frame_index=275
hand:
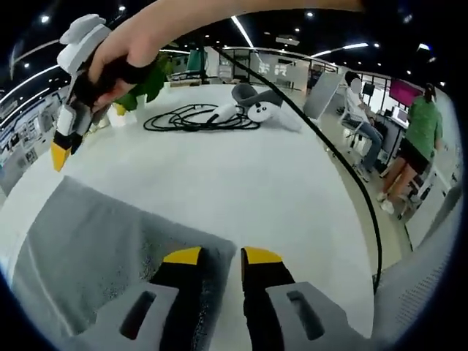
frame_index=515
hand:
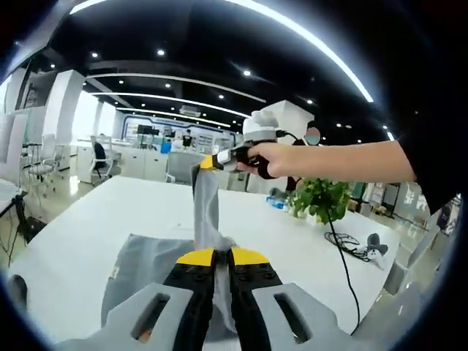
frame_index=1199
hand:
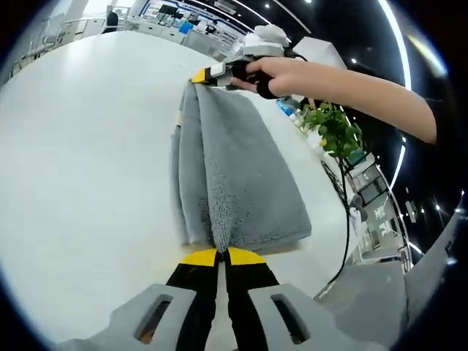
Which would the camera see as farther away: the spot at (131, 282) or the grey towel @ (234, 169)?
grey towel @ (234, 169)

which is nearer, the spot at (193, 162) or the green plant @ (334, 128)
spot at (193, 162)

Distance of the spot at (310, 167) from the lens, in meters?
0.485

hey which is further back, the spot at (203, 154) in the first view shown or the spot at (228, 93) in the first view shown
spot at (228, 93) in the first view shown

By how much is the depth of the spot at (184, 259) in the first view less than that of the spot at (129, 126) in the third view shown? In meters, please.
0.054

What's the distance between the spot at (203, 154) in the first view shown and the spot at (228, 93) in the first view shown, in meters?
0.691

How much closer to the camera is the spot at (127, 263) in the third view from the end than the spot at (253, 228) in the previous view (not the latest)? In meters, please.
0.559

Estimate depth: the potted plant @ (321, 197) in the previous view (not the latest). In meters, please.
0.711

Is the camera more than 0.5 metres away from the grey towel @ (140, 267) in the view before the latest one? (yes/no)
No.

